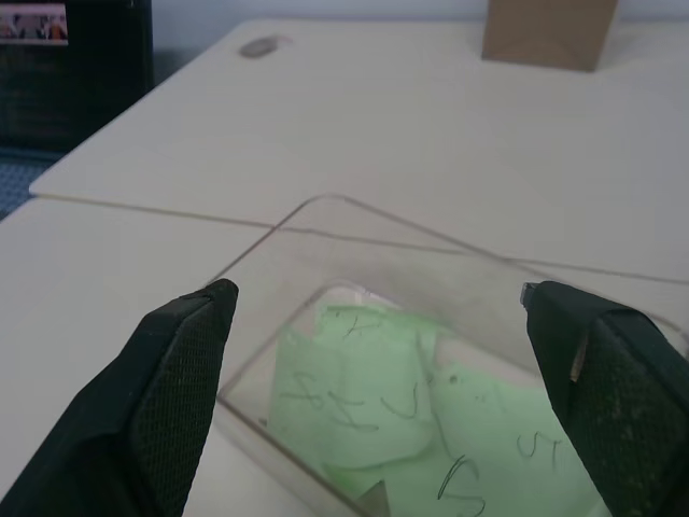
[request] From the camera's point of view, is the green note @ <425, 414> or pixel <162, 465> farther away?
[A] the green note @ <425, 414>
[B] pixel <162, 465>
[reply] [A] the green note @ <425, 414>
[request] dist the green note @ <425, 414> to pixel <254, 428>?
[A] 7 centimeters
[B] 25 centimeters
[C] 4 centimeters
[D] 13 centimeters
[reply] [A] 7 centimeters
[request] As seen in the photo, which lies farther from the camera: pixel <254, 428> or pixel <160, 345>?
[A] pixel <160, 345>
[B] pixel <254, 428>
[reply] [B] pixel <254, 428>
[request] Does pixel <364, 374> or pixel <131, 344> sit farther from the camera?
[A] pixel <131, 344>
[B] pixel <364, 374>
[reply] [B] pixel <364, 374>
